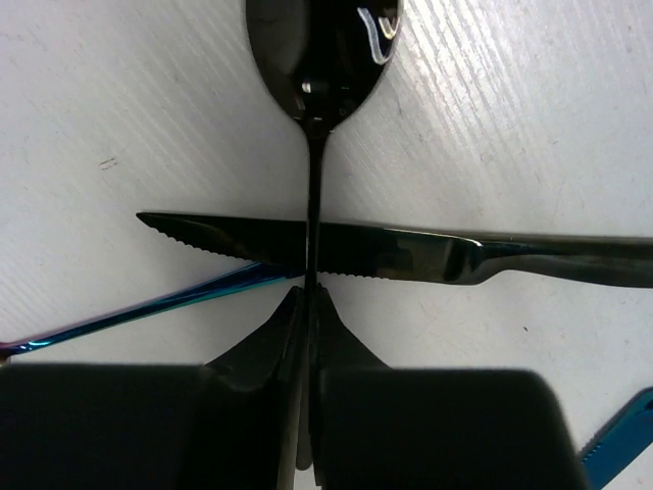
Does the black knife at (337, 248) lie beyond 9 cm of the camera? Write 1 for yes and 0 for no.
1
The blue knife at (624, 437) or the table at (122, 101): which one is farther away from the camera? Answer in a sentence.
The blue knife is further.
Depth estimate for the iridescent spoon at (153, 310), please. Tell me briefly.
About 15.3 cm.
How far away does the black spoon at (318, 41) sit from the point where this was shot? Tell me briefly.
Approximately 10.3 cm.
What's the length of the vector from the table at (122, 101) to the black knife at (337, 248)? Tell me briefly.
8.1 cm or so.
